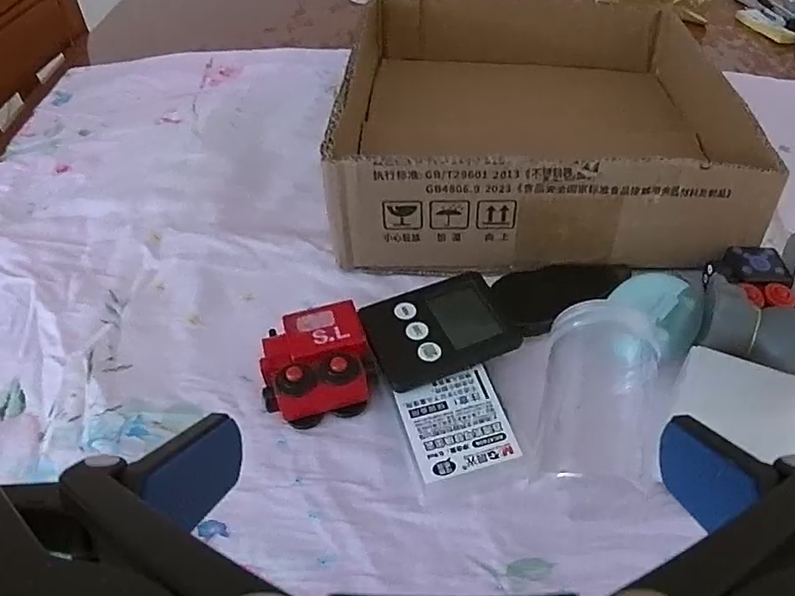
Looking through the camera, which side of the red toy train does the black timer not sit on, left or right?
left

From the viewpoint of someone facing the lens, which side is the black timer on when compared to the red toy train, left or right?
left

